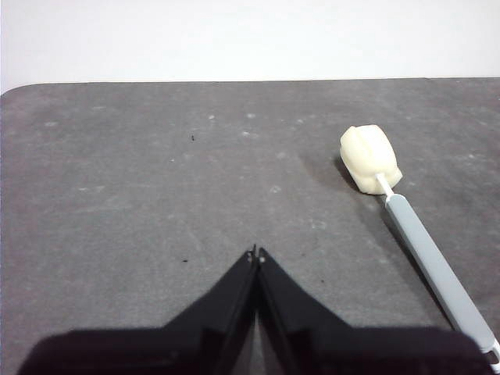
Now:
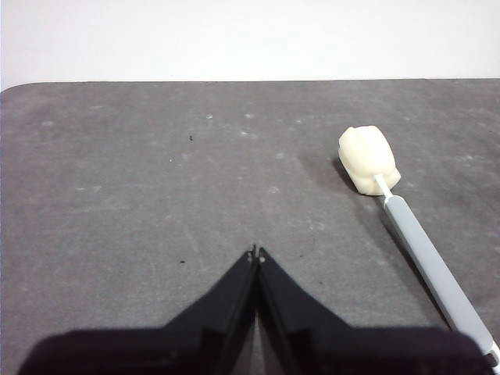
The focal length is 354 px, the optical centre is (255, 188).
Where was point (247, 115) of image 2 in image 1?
[248, 115]
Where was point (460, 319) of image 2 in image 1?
[461, 317]
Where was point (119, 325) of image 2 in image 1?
[122, 323]
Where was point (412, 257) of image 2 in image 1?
[413, 255]
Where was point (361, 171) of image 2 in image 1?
[362, 170]
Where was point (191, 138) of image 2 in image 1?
[192, 138]
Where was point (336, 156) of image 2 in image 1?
[337, 155]
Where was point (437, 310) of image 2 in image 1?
[439, 308]
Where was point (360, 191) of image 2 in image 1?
[362, 190]
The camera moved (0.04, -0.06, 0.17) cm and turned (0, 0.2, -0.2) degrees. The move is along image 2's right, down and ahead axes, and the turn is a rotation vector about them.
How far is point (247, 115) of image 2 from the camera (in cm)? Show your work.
In image 1: (248, 115)
Lens distortion: small
With the camera's turn undone = (248, 115) rotated by (0, -0.2, 0.2) degrees = (247, 115)
Parallax in x = 247 − 247 = 0 px, too small to triangulate
Depth by eye ≈ 57.2 cm
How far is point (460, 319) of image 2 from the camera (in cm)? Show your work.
In image 1: (461, 317)
Lens distortion: small
With the camera's turn undone = (461, 317) rotated by (0, -0.2, 0.2) degrees = (459, 317)
Parallax in y = 317 − 319 = -2 px, too small to triangulate
Depth by eye ≈ 24.1 cm
